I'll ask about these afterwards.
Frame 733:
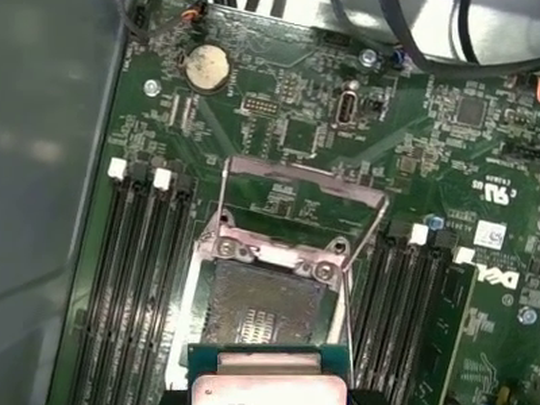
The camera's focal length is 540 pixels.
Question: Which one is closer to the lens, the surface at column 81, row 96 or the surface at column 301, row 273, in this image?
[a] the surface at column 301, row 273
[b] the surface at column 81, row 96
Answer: b

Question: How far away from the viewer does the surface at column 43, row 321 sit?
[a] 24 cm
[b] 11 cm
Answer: a

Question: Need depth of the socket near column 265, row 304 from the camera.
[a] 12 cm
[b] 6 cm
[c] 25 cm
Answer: c

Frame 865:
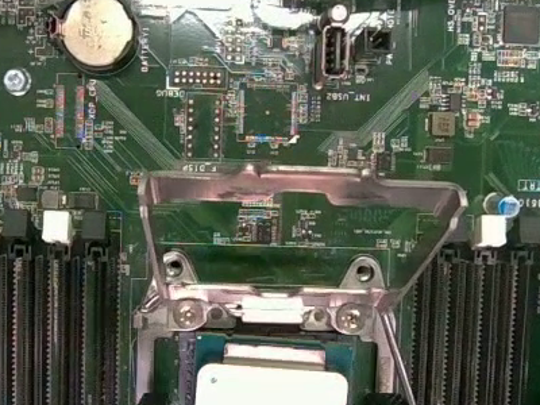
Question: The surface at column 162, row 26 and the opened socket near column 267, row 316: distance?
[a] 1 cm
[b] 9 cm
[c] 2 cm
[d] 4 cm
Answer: b

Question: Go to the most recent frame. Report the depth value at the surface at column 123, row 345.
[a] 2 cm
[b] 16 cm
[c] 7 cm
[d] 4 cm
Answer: b

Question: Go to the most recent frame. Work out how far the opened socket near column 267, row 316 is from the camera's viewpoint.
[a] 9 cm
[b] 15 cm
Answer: b

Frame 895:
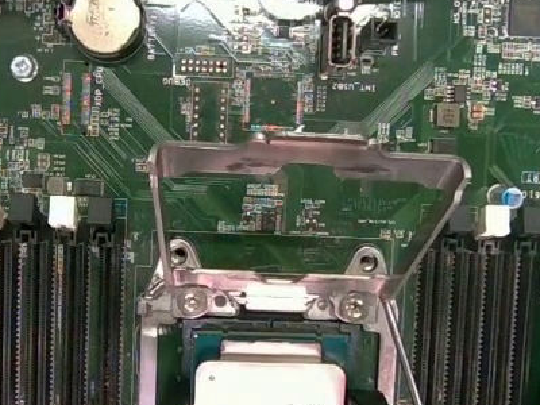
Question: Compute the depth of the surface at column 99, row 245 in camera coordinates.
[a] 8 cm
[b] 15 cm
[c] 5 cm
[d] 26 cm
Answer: b

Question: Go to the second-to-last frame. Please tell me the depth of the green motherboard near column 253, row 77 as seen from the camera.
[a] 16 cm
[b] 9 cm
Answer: a

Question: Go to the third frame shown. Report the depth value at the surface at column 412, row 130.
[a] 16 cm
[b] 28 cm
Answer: a

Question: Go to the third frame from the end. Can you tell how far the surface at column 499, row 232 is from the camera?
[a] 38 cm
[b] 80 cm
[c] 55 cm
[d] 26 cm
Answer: d

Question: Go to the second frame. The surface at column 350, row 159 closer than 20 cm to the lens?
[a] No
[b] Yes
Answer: b

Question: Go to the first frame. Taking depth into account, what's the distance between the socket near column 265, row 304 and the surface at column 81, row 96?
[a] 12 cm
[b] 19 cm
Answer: a

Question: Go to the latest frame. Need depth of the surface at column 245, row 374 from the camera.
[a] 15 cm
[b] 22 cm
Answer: a

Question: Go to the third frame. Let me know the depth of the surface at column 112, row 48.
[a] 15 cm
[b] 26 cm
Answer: a

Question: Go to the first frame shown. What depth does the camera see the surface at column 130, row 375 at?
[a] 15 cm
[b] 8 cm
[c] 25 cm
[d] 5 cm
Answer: c

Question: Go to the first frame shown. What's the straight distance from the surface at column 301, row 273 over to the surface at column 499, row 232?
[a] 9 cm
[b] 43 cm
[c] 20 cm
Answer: a

